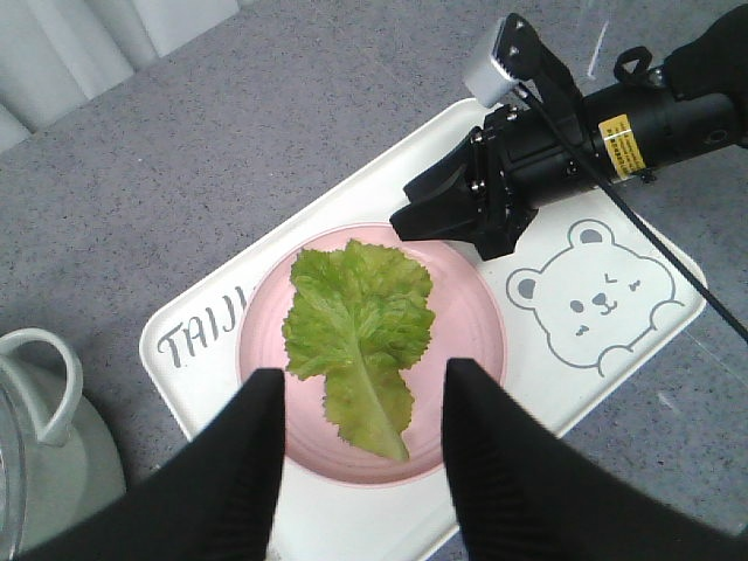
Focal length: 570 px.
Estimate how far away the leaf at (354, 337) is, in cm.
43.1
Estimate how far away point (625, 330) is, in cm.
41.0
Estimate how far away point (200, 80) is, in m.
0.55
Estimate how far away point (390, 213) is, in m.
0.47
